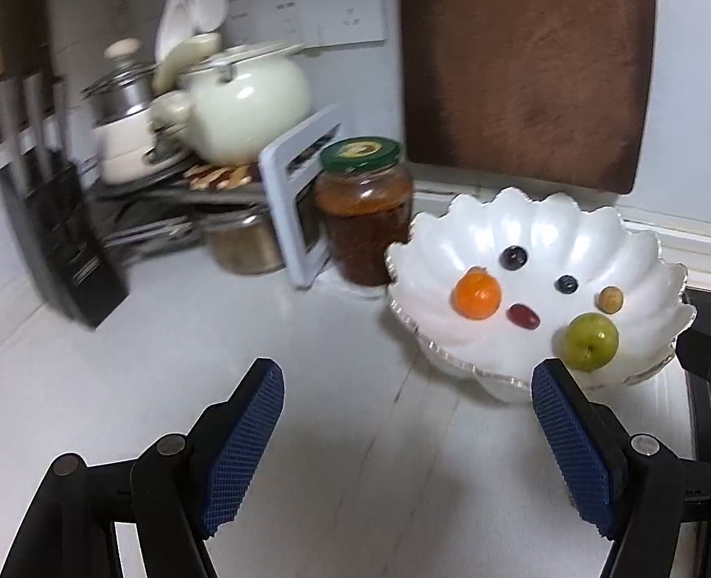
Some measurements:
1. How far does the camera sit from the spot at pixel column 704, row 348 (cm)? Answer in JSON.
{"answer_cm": 11.0}
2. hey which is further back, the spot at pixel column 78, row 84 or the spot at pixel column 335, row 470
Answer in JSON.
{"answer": "spot at pixel column 78, row 84"}
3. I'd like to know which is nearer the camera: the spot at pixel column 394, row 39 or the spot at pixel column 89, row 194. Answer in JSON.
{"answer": "spot at pixel column 394, row 39"}
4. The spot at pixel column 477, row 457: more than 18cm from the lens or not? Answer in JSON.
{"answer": true}
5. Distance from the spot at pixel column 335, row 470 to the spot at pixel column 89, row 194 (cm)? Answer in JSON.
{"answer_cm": 51.6}
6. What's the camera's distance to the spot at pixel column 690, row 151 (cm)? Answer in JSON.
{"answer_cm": 31.5}
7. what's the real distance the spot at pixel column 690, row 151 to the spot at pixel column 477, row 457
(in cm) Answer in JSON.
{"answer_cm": 39.4}
